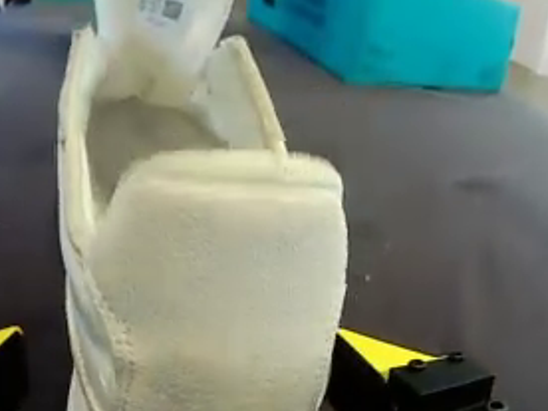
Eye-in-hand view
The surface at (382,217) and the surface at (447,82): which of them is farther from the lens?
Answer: the surface at (447,82)
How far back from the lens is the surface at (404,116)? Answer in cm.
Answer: 41.4 centimetres
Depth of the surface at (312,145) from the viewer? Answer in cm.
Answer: 33.2 centimetres
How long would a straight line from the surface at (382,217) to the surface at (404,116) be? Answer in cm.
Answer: 18.8 centimetres
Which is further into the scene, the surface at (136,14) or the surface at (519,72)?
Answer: the surface at (519,72)
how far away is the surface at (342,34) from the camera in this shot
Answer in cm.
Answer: 46.2 centimetres
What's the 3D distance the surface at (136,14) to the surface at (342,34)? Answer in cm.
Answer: 34.6 centimetres
